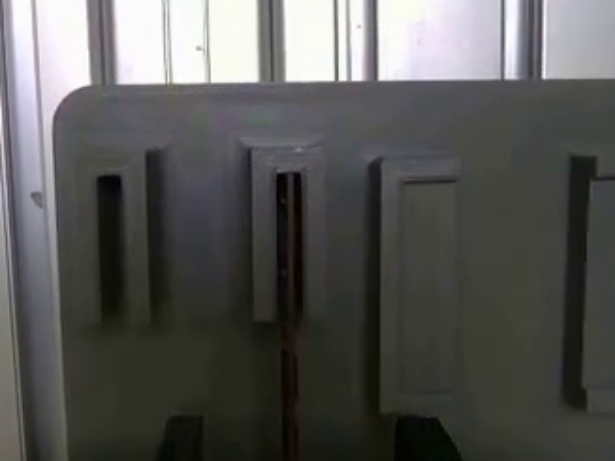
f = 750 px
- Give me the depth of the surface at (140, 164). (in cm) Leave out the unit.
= 14.5
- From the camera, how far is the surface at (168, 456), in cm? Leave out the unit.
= 12.7
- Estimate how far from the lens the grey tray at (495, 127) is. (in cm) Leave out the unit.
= 17.2
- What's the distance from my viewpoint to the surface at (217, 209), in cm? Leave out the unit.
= 16.7
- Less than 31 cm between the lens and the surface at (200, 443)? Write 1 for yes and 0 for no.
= 1
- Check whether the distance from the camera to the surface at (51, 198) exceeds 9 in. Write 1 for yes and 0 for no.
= 0
